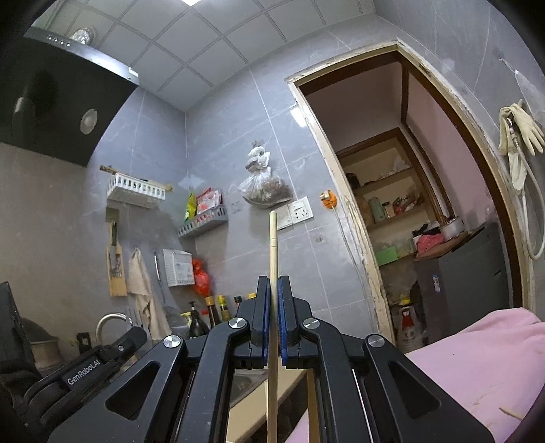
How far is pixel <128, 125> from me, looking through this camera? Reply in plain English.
Estimated at 83.2 centimeters.
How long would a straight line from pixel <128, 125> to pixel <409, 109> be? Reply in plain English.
About 206.9 centimeters, straight-line.
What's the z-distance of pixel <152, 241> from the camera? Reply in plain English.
That's 81.5 centimeters.
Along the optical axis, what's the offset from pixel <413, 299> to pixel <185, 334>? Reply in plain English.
Approximately -58.8 centimeters.
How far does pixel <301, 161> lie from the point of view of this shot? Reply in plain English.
Approximately 83.4 centimeters.
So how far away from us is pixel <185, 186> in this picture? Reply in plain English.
About 112.5 centimeters from the camera.
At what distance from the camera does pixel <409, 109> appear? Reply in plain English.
It's about 129.3 centimeters away.
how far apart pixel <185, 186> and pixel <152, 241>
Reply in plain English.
My estimate is 43.1 centimeters.
